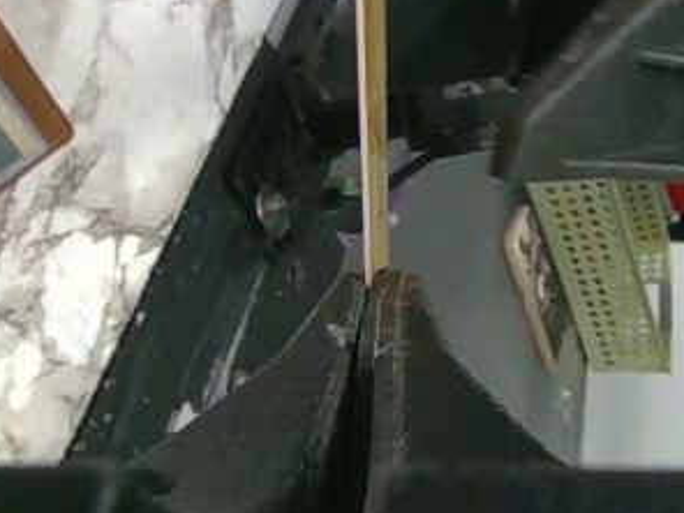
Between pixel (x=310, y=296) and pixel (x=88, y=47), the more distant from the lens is pixel (x=310, y=296).
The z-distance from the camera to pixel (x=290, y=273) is 57.0 cm.
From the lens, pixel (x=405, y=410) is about 9.2 cm away.
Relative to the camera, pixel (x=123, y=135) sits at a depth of 46.4 cm.
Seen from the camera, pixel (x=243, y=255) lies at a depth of 53.4 cm.
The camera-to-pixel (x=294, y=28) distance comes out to 60.6 cm.
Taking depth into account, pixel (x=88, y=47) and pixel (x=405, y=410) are 39.1 cm apart.
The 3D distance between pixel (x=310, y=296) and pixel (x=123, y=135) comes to 16.6 cm.
